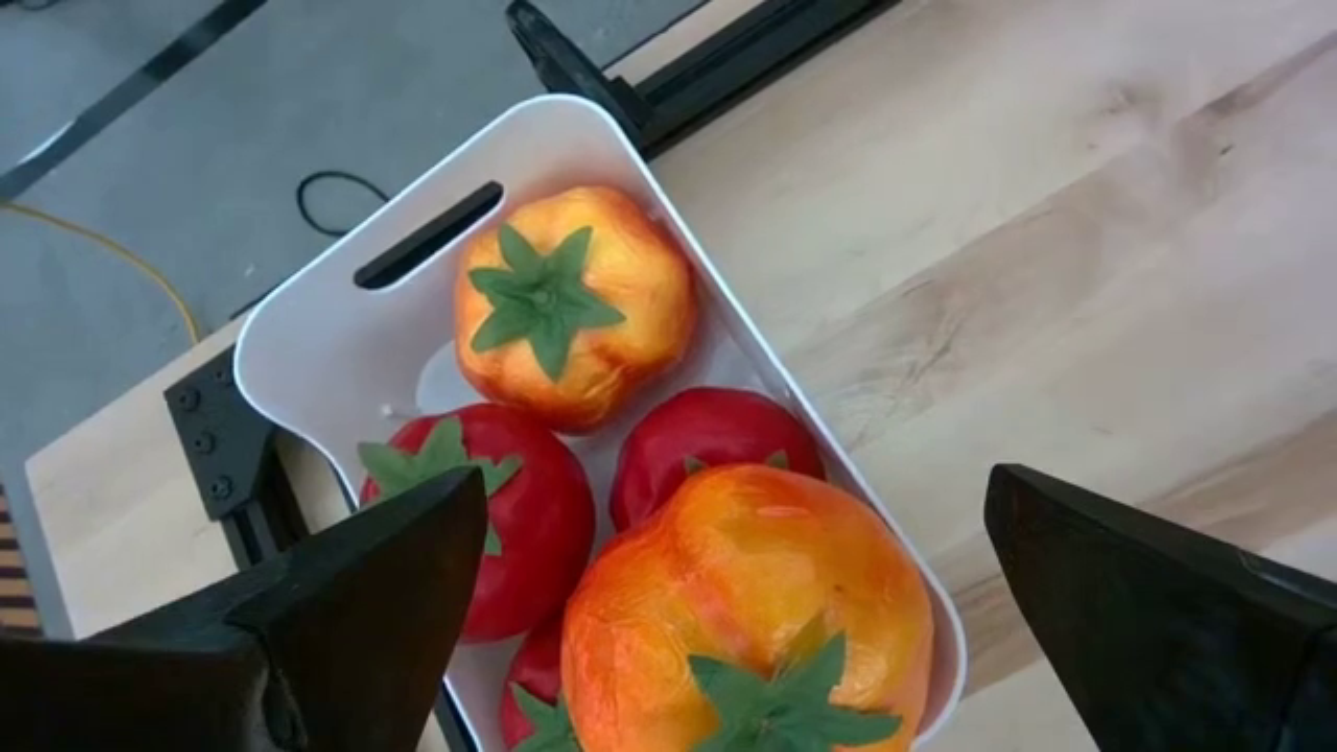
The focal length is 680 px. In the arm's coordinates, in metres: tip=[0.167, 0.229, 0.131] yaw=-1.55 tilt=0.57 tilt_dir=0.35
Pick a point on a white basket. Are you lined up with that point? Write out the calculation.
White basket: at (345, 347)
Where the gripper would land: (754, 503)
Gap right in the picture ≈ -0.143 m
Gap up in the picture ≈ 0.053 m
Picture right, in the arm's axes = (cos(yaw), sin(yaw)) = (cos(-1.55), sin(-1.55)) = (0.021, -1.000)
Picture up, in the arm's axes = (-sin(yaw), cos(yaw)) = (1.000, 0.021)
Move = gap right × picture right + gap up × picture up = -0.143 × (0.021, -1.000) + 0.053 × (1.000, 0.021) = (0.050, 0.144) m
Target = tip + move = (0.167, 0.229) + (0.050, 0.144) = (0.217, 0.373) m
Distance to move = √(0.050² + 0.144²) = 0.152 m
Lined up (within 0.02 m)? 0.152 ≥ 0.02, so no
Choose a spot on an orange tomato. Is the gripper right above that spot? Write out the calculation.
Orange tomato: at (577, 356)
Where the gripper would land: (754, 503)
Gap right in the picture ≈ -0.054 m
Gap up in the picture ≈ 0.043 m
Picture right, in the arm's axes = (cos(yaw), sin(yaw)) = (cos(-1.55), sin(-1.55)) = (0.021, -1.000)
Picture up, in the arm's axes = (-sin(yaw), cos(yaw)) = (1.000, 0.021)
Move = gap right × picture right + gap up × picture up = -0.054 × (0.021, -1.000) + 0.043 × (1.000, 0.021) = (0.042, 0.055) m
Target = tip + move = (0.167, 0.229) + (0.042, 0.055) = (0.209, 0.284) m
Distance to move = √(0.042² + 0.055²) = 0.069 m
Lined up (within 0.02 m)? 0.069 ≥ 0.02, so no
